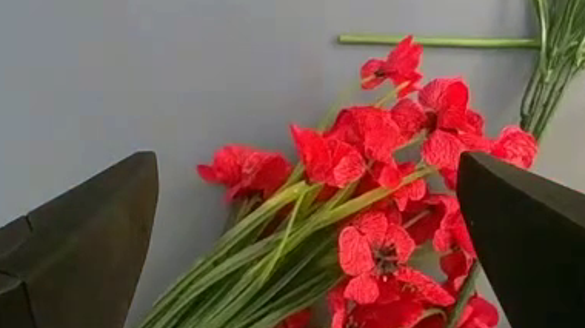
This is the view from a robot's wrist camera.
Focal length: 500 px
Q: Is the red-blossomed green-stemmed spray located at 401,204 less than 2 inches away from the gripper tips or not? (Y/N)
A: N
